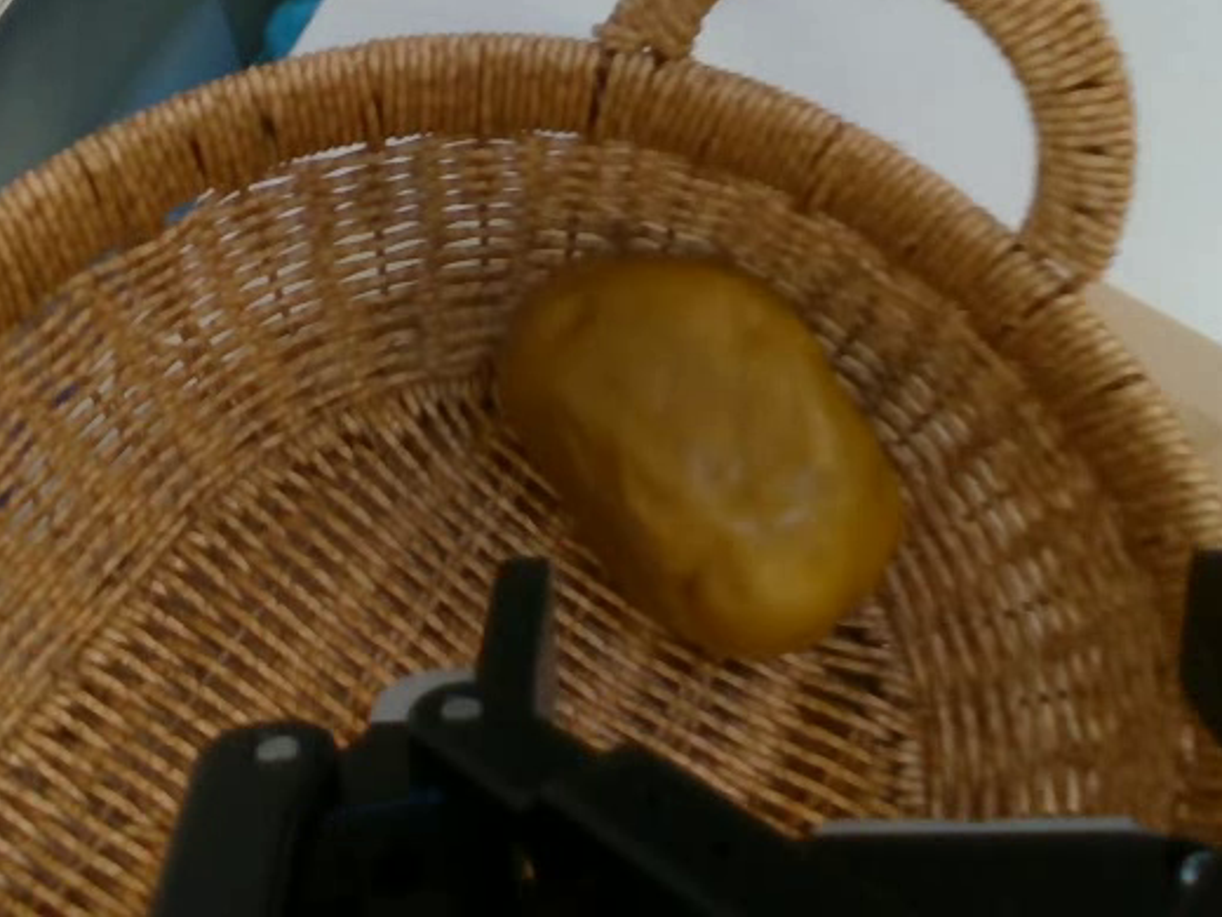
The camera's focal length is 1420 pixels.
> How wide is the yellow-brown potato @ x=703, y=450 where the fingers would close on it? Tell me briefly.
Approximately 6.2 cm.
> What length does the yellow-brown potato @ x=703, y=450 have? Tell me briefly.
It comes to about 8.8 cm.
